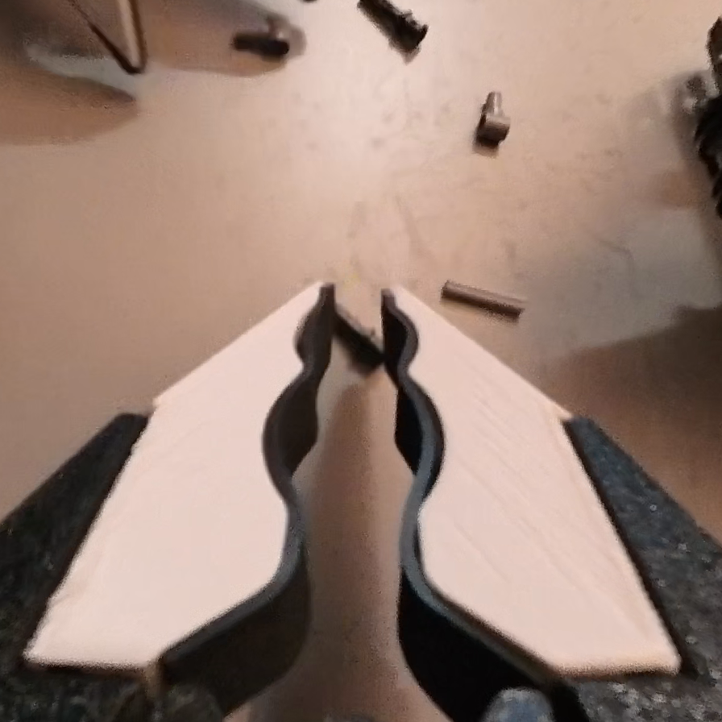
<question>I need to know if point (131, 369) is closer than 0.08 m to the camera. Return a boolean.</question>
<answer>False</answer>
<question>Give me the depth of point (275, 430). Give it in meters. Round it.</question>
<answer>0.09</answer>
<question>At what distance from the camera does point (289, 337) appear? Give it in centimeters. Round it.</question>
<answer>11</answer>
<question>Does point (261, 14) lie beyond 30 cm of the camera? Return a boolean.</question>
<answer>False</answer>
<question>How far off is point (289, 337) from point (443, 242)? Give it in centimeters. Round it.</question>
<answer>9</answer>
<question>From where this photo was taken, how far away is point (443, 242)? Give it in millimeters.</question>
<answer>186</answer>
